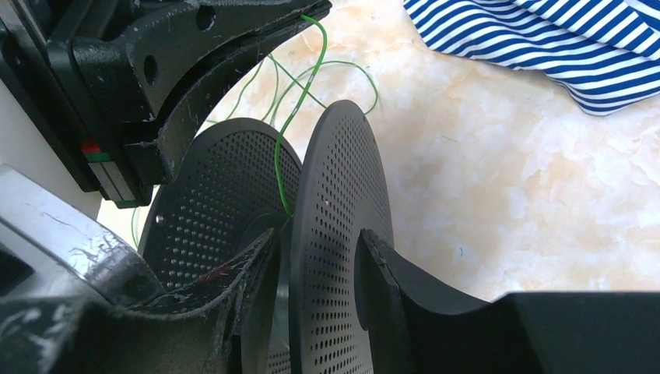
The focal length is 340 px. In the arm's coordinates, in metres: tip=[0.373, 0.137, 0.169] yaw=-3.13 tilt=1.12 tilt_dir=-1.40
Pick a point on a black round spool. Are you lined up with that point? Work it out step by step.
Black round spool: pixel (342, 206)
Going straight down, the gripper lands at: (379, 251)
Error right in the image ~ 0.012 m, ignoring height (the point only appears left of the landing spot because of the viewpoint)
Error up in the image ~ 0.011 m
Image right, in the arm's axes = (cos(yaw), sin(yaw)) = (cos(-3.13), sin(-3.13)) = (-1.000, -0.012)
Image up, in the arm's axes = (-sin(yaw), cos(yaw)) = (0.012, -1.000)
Move = error right * image right + error up * image up = 0.012 * (-1.000, -0.012) + 0.011 * (0.012, -1.000) = (-0.012, -0.011) m
New position = tip + move = (0.373, 0.137) + (-0.012, -0.011) = (0.361, 0.126) m
Distance to move = sqrt((-0.012)**2 + (-0.011)**2) = 0.016 m
Lined up (within 0.02 m)? 0.016 < 0.02, so yes
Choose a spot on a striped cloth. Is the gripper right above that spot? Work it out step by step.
Striped cloth: pixel (588, 40)
Going straight down, the gripper lands at: (379, 251)
Error right in the image ~ 0.162 m
Error up in the image ~ 0.143 m
Image right, in the arm's axes = (cos(yaw), sin(yaw)) = (cos(-3.13), sin(-3.13)) = (-1.000, -0.012)
Image up, in the arm's axes = (-sin(yaw), cos(yaw)) = (0.012, -1.000)
Move = error right * image right + error up * image up = 0.162 * (-1.000, -0.012) + 0.143 * (0.012, -1.000) = (-0.160, -0.145) m
New position = tip + move = (0.373, 0.137) + (-0.160, -0.145) = (0.213, -0.008) m
Distance to move = sqrt((-0.160)**2 + (-0.145)**2) = 0.216 m
Lined up (within 0.02 m)? 0.216 >= 0.02, so no
